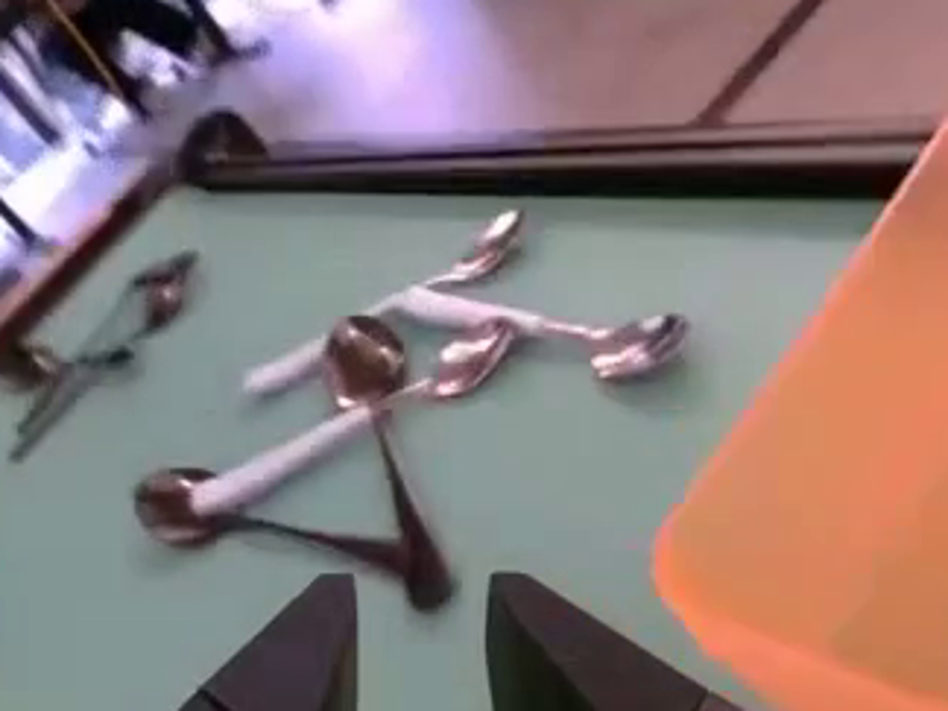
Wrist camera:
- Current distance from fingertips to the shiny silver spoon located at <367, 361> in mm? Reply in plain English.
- The shiny silver spoon located at <367, 361> is located 293 mm from the end effector's fingertips.
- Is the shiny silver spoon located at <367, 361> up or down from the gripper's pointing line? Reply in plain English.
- In the end effector's frame, the vertical direction toward the shiny silver spoon located at <367, 361> is down.
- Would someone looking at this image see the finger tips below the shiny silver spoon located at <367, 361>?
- Yes.
